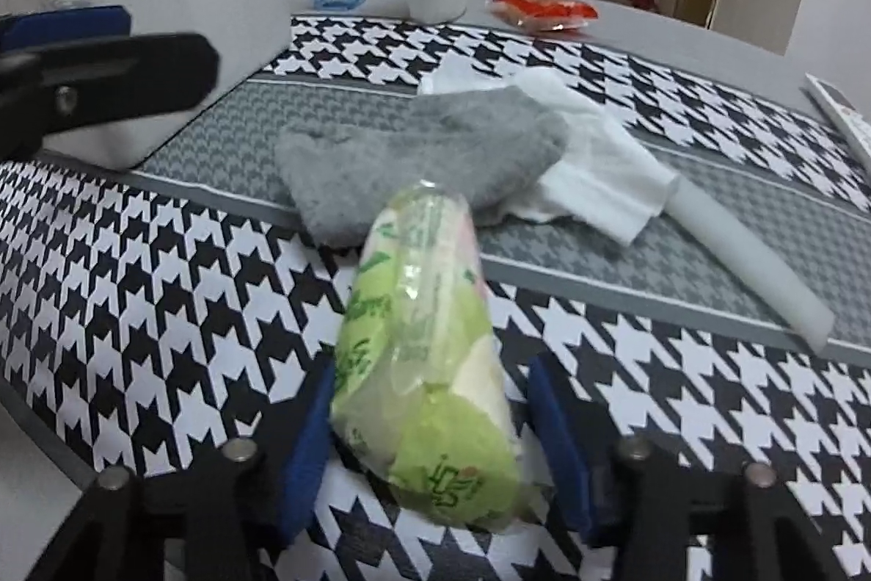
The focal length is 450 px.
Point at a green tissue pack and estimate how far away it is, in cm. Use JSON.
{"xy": [428, 356], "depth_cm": 9.4}
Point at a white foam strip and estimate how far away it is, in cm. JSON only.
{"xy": [751, 261], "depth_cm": 14.7}
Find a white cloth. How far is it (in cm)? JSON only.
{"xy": [596, 180], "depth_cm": 16.8}
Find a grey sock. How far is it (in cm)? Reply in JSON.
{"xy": [420, 150], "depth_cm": 17.2}
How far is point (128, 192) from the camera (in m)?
0.190
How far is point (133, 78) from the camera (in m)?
0.071
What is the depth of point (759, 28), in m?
1.035
